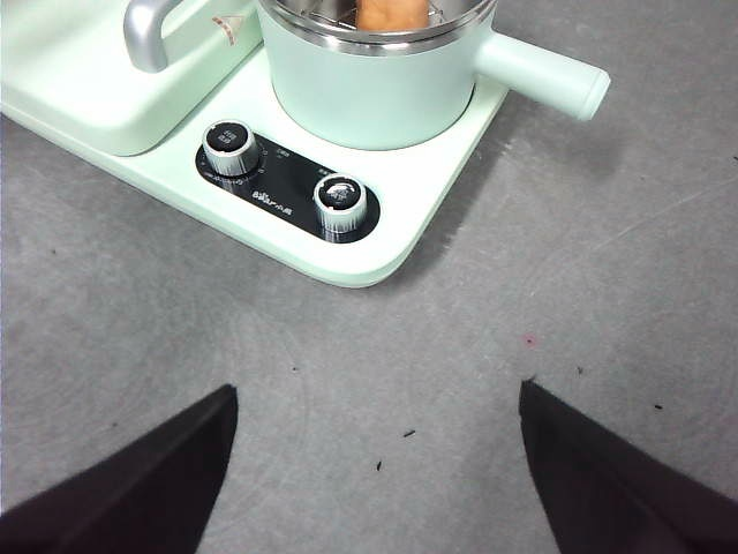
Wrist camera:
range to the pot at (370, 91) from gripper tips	0.241 m
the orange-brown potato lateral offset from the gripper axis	Right: 0.019 m
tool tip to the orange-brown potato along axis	0.255 m
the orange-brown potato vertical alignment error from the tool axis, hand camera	Up: 0.104 m
